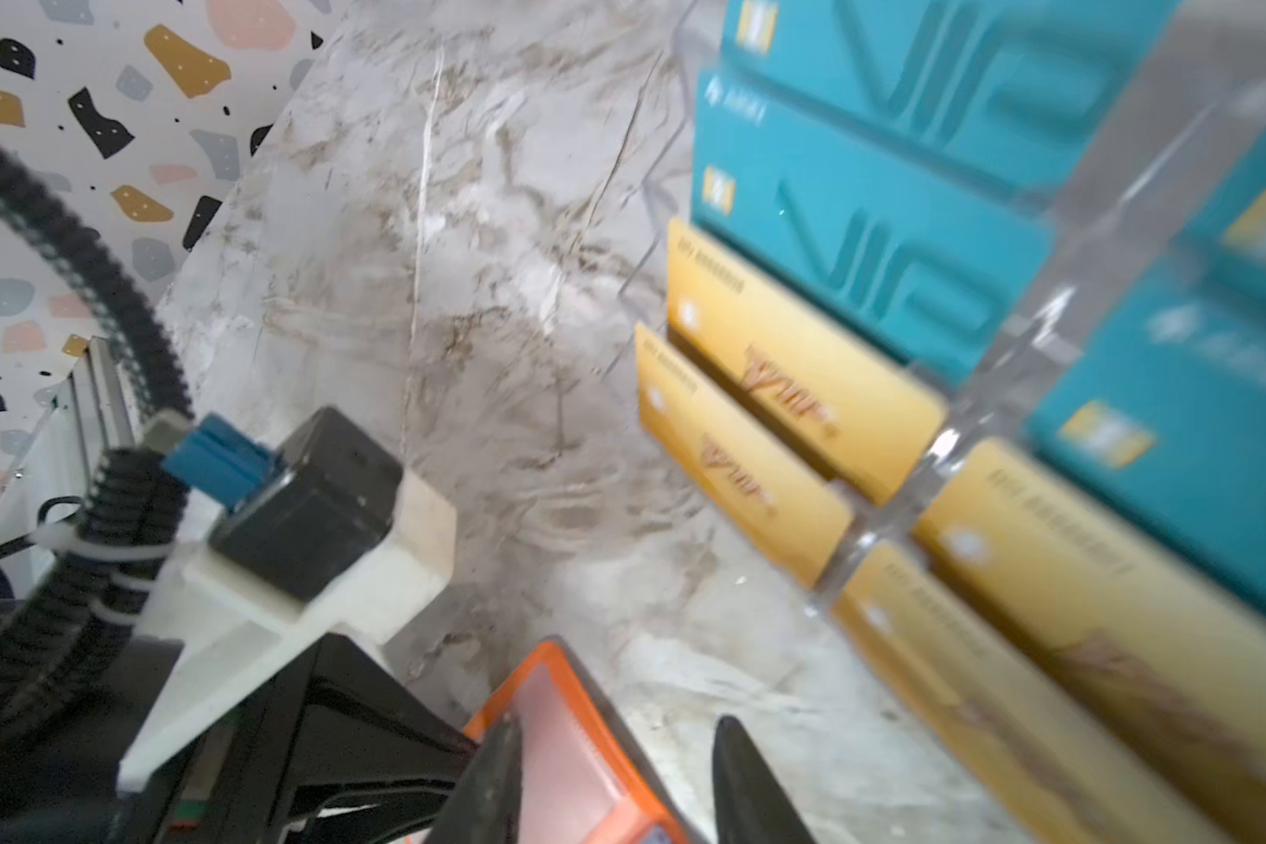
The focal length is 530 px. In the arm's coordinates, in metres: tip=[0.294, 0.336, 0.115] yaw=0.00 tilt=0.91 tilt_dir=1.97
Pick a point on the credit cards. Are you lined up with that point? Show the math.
Credit cards: at (814, 388)
Where the gripper would land if lowered vertically: (745, 702)
Gap right in the picture ≈ 0.039 m
Gap up in the picture ≈ 0.073 m
Picture right, in the arm's axes = (cos(yaw), sin(yaw)) = (cos(0.00), sin(0.00)) = (1.000, 0.000)
Picture up, in the arm's axes = (-sin(yaw), cos(yaw)) = (0.000, 1.000)
Move = gap right · picture right + gap up · picture up = 0.039 · (1.000, 0.000) + 0.073 · (0.000, 1.000) = (0.039, 0.073) m
Target = tip + move = (0.294, 0.336) + (0.039, 0.073) = (0.333, 0.409) m
Distance to move = √(0.039² + 0.073²) = 0.083 m
Lined up (within 0.02 m)? 0.083 ≥ 0.02, so no
